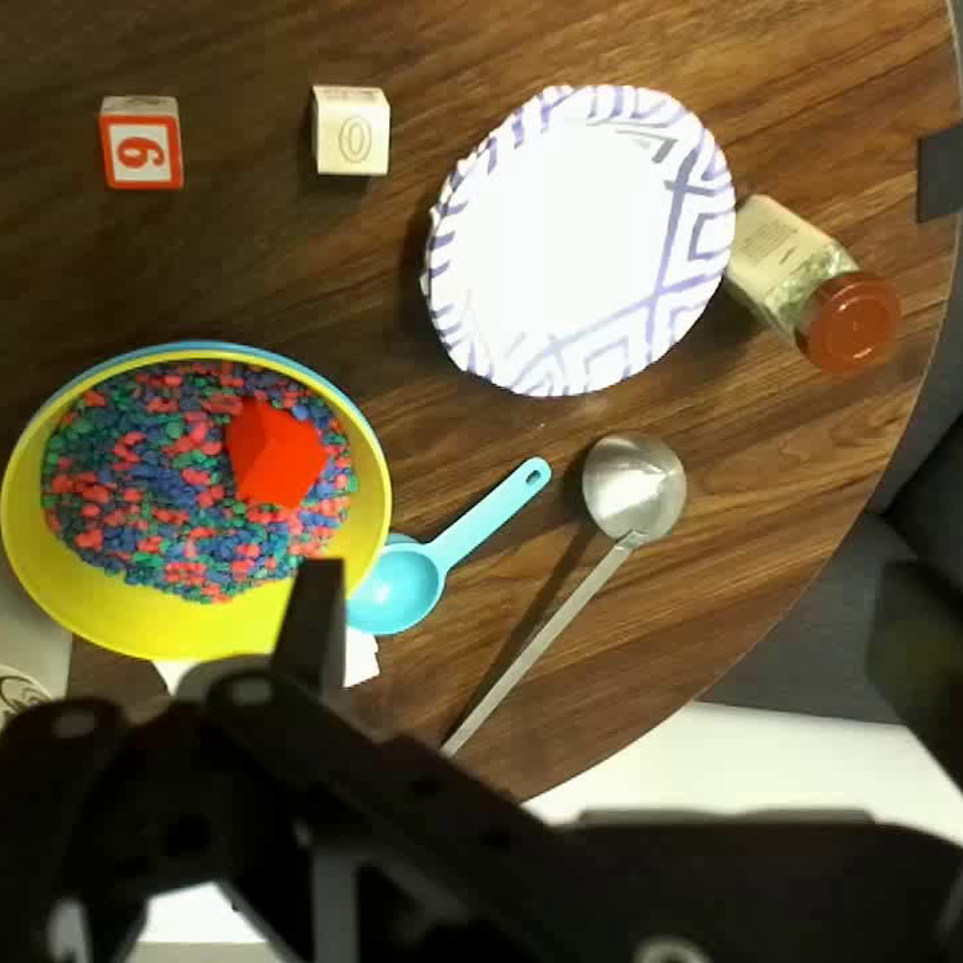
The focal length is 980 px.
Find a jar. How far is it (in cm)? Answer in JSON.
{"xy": [821, 302], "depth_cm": 42.7}
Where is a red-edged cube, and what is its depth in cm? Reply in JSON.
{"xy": [138, 118], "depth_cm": 39.3}
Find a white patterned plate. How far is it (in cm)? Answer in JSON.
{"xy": [583, 216], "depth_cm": 47.9}
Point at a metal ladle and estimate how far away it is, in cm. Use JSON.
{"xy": [631, 472], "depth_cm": 54.3}
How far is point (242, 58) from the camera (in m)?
0.416
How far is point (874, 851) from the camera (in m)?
0.091
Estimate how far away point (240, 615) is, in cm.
52.0
